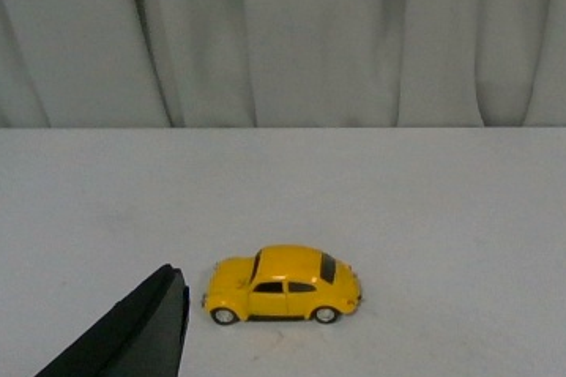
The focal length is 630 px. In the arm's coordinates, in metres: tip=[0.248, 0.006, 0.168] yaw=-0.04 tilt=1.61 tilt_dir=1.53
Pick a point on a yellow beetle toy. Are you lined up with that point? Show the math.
Yellow beetle toy: at (283, 289)
Spot straight below the gripper: below the image
Gap right in the image ≈ -0.063 m
Gap up in the image ≈ 0.223 m
Image right, in the arm's axes = (cos(yaw), sin(yaw)) = (cos(-0.04), sin(-0.04)) = (0.999, -0.040)
Image up, in the arm's axes = (-sin(yaw), cos(yaw)) = (0.040, 0.999)
Move = gap right × image right + gap up × image up = -0.063 × (0.999, -0.040) + 0.223 × (0.040, 0.999) = (-0.054, 0.225) m
Goal = tip + move = (0.248, 0.006) + (-0.054, 0.225) = (0.194, 0.231) m
Length of the move = √((-0.054)² + 0.225²) = 0.231 m
Lined up (within 0.02 m)? 0.231 ≥ 0.02, so no
